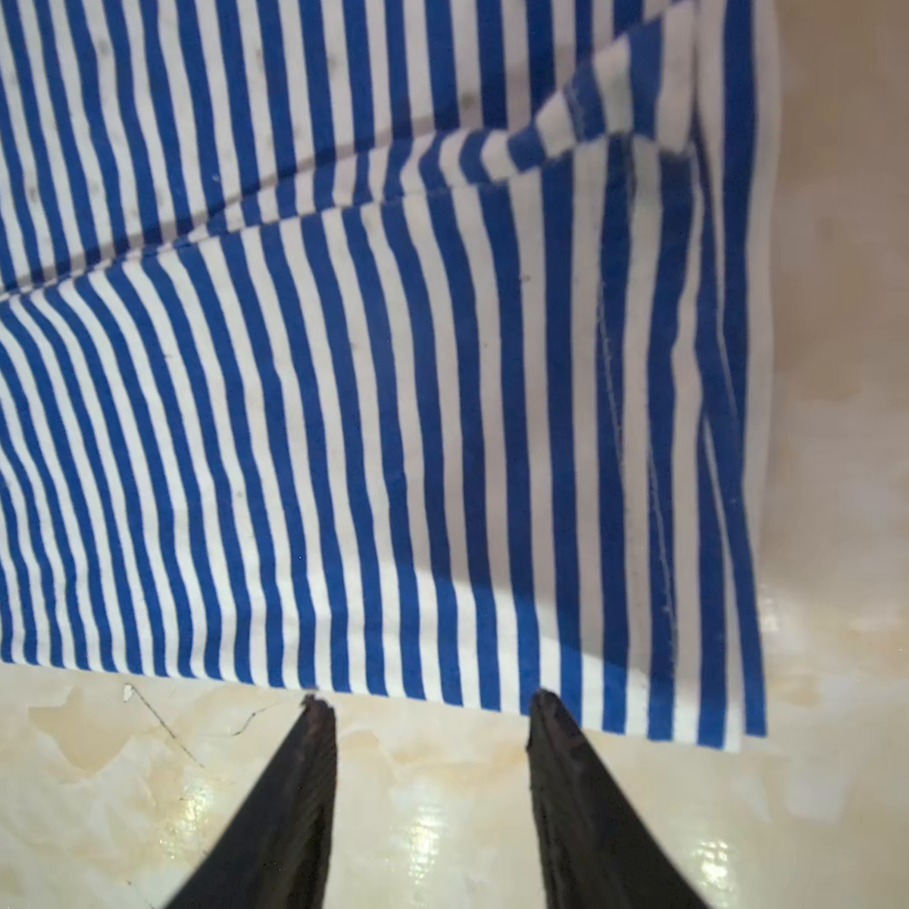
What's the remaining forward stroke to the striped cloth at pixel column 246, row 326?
Around 58 millimetres
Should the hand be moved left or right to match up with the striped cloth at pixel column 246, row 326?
Left
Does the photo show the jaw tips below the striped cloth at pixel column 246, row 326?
Yes
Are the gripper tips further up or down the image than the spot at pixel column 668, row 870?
Up
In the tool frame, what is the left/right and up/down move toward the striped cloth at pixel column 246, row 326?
42 millimetres left, 54 millimetres up
